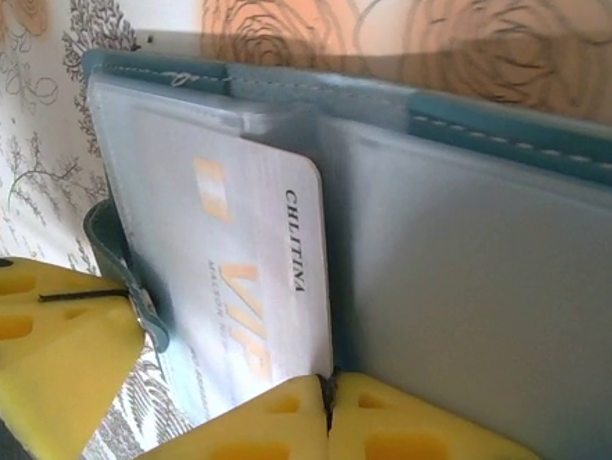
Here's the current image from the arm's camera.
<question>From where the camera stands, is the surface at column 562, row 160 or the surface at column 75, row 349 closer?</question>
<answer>The surface at column 562, row 160.</answer>
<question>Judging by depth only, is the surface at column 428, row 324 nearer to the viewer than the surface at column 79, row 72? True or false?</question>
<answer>True.</answer>
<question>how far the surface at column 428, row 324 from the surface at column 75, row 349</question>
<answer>8.6cm.</answer>
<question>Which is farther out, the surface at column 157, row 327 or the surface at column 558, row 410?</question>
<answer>The surface at column 157, row 327.</answer>
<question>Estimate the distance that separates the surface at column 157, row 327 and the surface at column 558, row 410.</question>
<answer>9.6cm.</answer>
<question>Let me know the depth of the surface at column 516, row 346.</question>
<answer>6.5cm.</answer>
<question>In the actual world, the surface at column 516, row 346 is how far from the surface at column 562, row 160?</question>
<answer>2.3cm.</answer>
